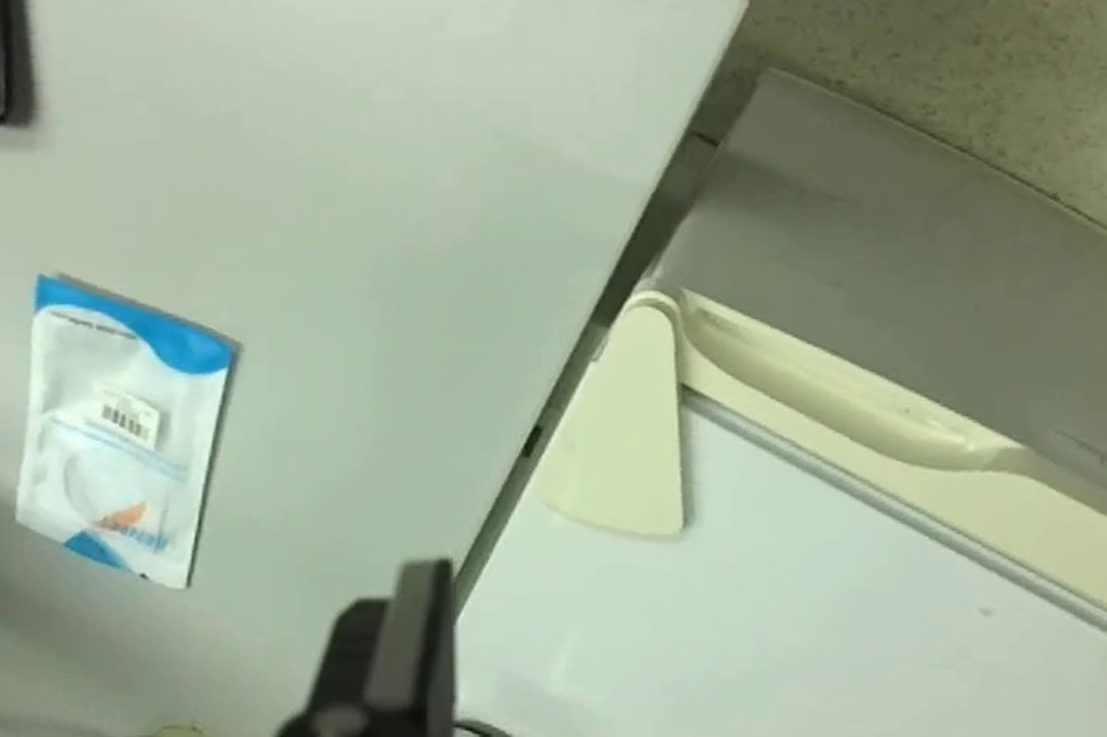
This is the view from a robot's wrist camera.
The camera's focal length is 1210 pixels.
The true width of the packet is five inches.
